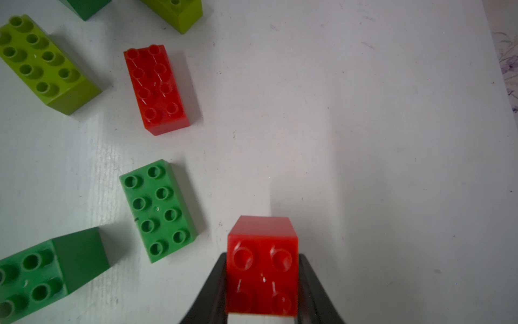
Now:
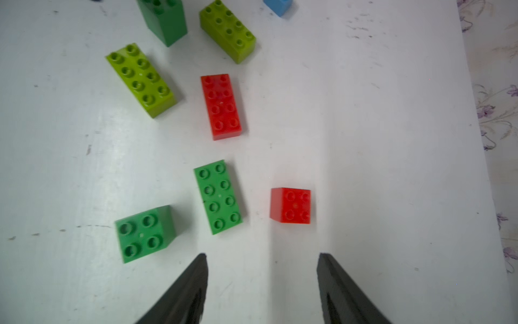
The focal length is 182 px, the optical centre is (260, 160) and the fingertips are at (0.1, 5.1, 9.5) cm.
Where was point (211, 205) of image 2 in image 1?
[145, 223]
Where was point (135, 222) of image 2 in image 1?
[16, 264]
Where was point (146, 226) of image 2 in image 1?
[31, 269]
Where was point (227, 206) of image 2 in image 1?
[168, 222]
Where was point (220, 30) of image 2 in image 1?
out of view
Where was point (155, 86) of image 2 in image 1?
[55, 69]
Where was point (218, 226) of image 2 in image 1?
[157, 251]
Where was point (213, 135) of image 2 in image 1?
[146, 128]
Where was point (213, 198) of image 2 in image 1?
[149, 213]
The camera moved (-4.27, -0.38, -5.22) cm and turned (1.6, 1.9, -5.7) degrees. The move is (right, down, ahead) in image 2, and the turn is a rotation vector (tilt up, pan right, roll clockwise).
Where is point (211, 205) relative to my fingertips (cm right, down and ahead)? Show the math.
In image 1: (145, 223)
Lens distortion: small
Corrected for the turn = (145, 223) rotated by (-1.6, -1.9, 5.7) degrees = (129, 218)
Shift in x = 129 − 211 = -82 px
Pixels from centre = 129 − 260 = -131 px
Depth = (focal length × move right − pixels from centre × move ahead) / shift = (182 × (-4.27) − (-131) × (-5.22)) / (-82) = (-777.14 − 683.82) / (-82) = -1460.96 / (-82) = 17.8 cm
Right of the camera ≈ -4.9 cm
Down from the camera ≈ 4.1 cm
Offset = (right, down, depth) − fingertips = (-4.9, 4.1, 17.8) − (0.1, 5.1, 9.5) = (-5.0, -1.0, 8.3) cm
Between the fingers? no
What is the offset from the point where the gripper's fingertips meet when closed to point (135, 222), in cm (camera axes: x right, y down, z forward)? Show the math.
In image 1: (16, 264)
Lens distortion: small
Corrected for the turn = (16, 264) rotated by (-1.6, -1.9, 5.7) degrees = (-16, 249)
Shift in x = -16 − 135 = -151 px
Pixels from centre = -16 − 260 = -276 px
Depth = (focal length × move right − pixels from centre × move ahead) / shift = (182 × (-4.27) − (-276) × (-5.22)) / (-151) = (-777.14 − 1440.72) / (-151) = -2217.86 / (-151) = 14.7 cm
Right of the camera ≈ -10.2 cm
Down from the camera ≈ 4.7 cm
Offset = (right, down, depth) − fingertips = (-10.2, 4.7, 14.7) − (0.1, 5.1, 9.5) = (-10.3, -0.4, 5.2) cm
Between the fingers? no
